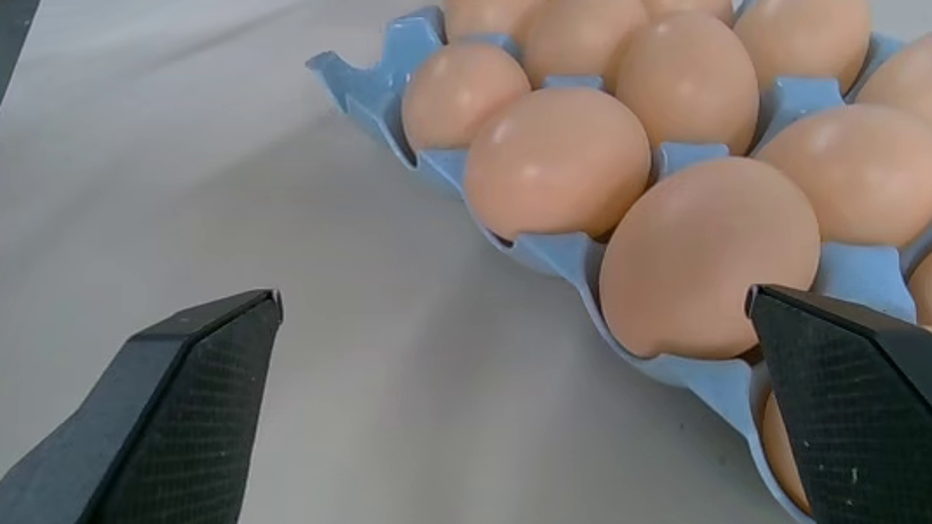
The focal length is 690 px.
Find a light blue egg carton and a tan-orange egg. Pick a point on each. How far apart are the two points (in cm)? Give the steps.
Light blue egg carton: at (859, 274), depth: about 13.7 cm
Tan-orange egg: at (560, 161), depth: about 15.6 cm
Gap in the image plane: about 6.3 cm
Depth gap = 15.6 - 13.7 = 1.9 cm
Distance = sqrt(gap in the image plane^2 + depth gap^2) = sqrt(6.3^2 + 1.9^2) = 6.6 cm
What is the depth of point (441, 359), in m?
0.188
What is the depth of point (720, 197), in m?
0.135
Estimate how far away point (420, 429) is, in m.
0.174
